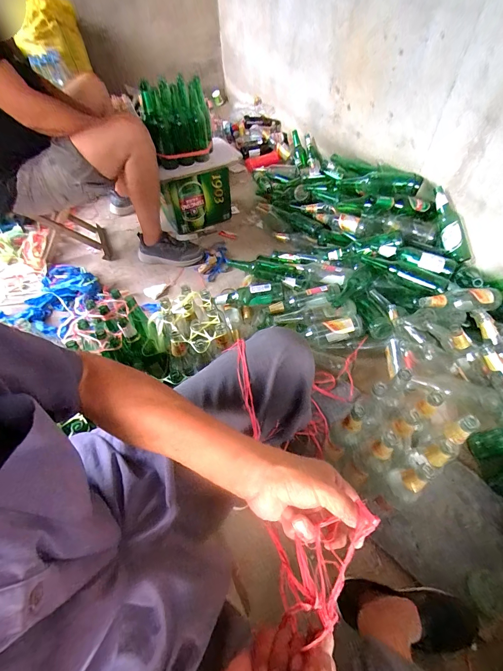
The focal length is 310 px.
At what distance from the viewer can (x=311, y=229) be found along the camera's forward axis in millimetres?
1270

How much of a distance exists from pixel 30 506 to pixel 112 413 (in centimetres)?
12.6

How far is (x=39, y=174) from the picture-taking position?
3.038 ft

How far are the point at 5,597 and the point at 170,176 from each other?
1.278 m

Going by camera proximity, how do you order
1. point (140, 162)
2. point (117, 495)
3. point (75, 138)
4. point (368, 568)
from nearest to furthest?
point (117, 495)
point (368, 568)
point (75, 138)
point (140, 162)

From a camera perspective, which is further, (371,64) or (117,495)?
(371,64)

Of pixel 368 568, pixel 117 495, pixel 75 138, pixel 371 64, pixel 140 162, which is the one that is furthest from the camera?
pixel 371 64

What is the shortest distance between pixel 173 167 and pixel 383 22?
0.833m

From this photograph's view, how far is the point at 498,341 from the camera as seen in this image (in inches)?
31.86

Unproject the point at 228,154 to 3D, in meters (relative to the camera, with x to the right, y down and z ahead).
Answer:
(-0.093, -0.751, 1.271)

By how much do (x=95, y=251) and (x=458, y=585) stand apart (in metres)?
1.548

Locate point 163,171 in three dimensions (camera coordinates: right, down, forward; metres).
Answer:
(-0.334, -0.619, 1.162)

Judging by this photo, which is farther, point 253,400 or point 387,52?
point 387,52

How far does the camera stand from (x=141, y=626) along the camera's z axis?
294 millimetres

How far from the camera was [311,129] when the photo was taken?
1516 mm

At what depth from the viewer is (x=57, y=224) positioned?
1182mm

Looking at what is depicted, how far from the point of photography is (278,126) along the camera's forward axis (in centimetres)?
178.5

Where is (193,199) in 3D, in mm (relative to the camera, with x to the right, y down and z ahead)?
(-249, -583, 1318)

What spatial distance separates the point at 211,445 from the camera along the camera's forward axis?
12.94 inches

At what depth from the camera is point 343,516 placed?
303 millimetres

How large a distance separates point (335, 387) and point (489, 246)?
0.637 metres

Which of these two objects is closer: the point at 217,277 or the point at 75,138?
the point at 75,138

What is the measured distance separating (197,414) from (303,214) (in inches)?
45.15
